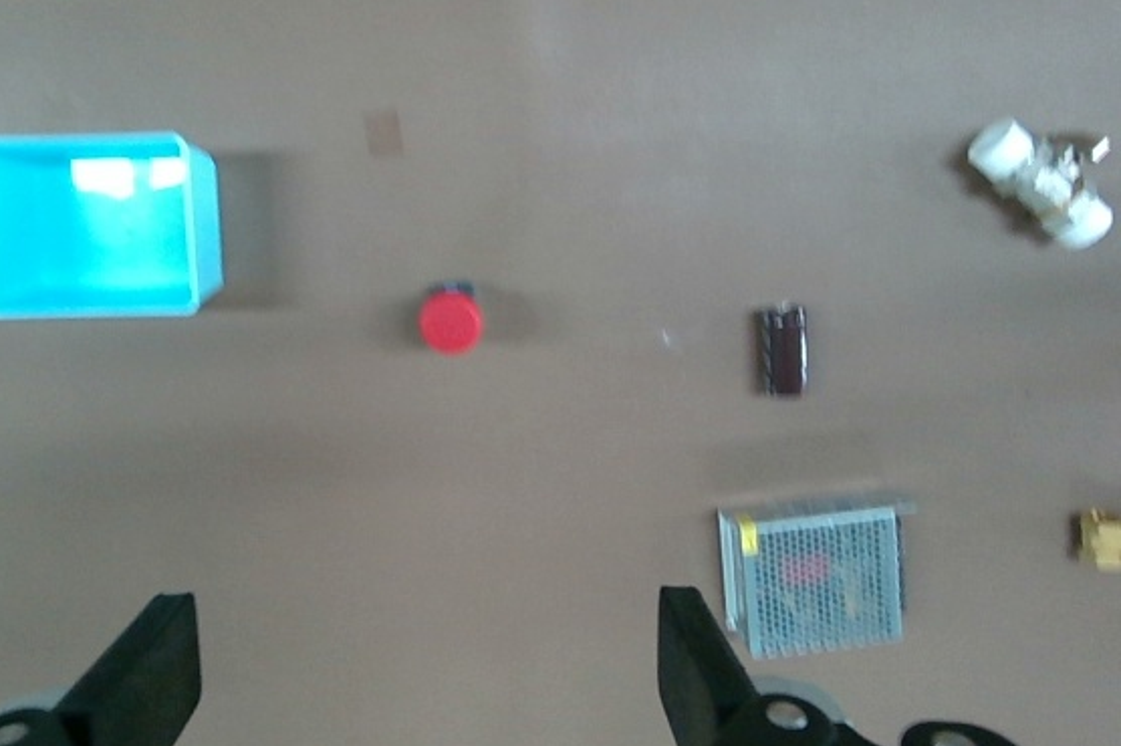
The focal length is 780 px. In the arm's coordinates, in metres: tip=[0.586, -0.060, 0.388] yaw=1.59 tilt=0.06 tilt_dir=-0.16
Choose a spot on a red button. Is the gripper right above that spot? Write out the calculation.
Red button: at (450, 323)
Going straight down, the gripper lands at: (471, 335)
Gap right in the picture: about -0.013 m
Gap up in the picture: about 0.008 m
Picture right, in the arm's axes = (cos(yaw), sin(yaw)) = (cos(1.59), sin(1.59)) = (-0.019, 1.000)
Picture up, in the arm's axes = (-sin(yaw), cos(yaw)) = (-1.000, -0.019)
Move = gap right * picture right + gap up * picture up = -0.013 * (-0.019, 1.000) + 0.008 * (-1.000, -0.019) = (-0.008, -0.013) m
Target = tip + move = (0.586, -0.060) + (-0.008, -0.013) = (0.578, -0.073) m
Length of the move = sqrt((-0.008)^2 + (-0.013)^2) = 0.015 m
Lined up (within 0.02 m)? 0.015 < 0.02, so yes
